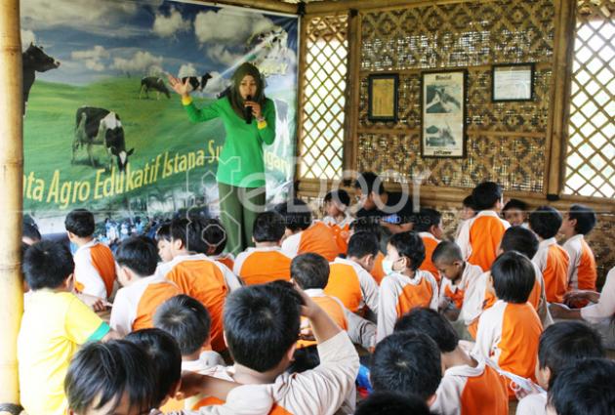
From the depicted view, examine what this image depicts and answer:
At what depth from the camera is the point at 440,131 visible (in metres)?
5.96

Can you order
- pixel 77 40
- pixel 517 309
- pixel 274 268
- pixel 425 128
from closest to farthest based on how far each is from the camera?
pixel 517 309
pixel 274 268
pixel 77 40
pixel 425 128

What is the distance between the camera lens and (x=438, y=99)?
19.5 ft

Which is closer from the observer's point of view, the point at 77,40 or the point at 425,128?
the point at 77,40

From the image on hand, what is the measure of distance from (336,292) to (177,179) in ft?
9.45

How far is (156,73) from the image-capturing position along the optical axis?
223 inches

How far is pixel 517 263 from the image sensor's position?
103 inches

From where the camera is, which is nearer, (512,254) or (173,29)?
(512,254)

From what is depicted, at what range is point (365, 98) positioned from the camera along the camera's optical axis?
6418 millimetres

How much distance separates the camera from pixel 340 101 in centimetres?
664

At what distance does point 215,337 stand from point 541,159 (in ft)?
11.6

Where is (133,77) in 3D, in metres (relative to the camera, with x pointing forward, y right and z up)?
(5.50, -1.44, 1.08)

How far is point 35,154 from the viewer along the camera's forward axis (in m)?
4.91

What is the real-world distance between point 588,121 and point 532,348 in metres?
3.31

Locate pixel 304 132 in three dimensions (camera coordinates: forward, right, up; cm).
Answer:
(686, -4, 78)

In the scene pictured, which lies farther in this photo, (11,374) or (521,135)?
(521,135)

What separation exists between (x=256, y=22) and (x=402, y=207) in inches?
88.5

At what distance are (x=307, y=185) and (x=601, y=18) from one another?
10.1ft

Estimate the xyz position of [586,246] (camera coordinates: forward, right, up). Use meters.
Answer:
(4.37, 1.83, -0.26)

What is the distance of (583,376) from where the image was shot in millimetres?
1428

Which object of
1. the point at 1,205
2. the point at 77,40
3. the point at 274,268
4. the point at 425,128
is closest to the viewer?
the point at 1,205

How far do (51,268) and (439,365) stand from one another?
131 centimetres

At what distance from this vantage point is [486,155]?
5.75 m
